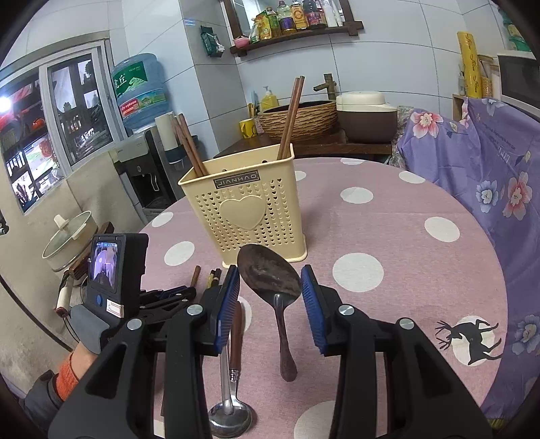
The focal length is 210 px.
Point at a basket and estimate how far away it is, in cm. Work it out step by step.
Position in the image: (246, 202)
Edges: (196, 215), (298, 201)
Apparent span = sqrt((298 - 196)^2 + (215 - 201)^2) = 103 px
Actual span ≈ 12.9 cm
Distance = focal length * actual span / apparent span = 210 * 12.9 / 103 = 26.3 cm
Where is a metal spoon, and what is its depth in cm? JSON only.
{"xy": [267, 273], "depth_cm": 10.8}
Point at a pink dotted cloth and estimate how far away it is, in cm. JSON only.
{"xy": [432, 279], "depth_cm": 20.2}
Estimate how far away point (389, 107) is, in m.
0.545
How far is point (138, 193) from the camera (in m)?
0.992
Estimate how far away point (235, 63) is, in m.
1.005
